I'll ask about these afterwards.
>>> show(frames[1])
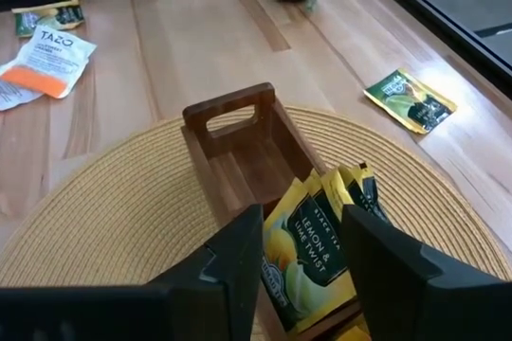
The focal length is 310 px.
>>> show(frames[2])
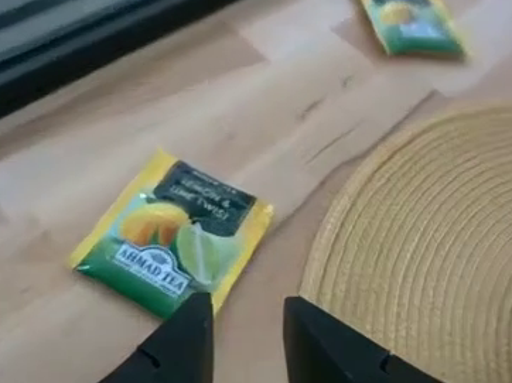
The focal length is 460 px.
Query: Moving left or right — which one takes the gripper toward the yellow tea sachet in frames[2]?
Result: Left
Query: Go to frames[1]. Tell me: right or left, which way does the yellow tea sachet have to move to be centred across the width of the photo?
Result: Left
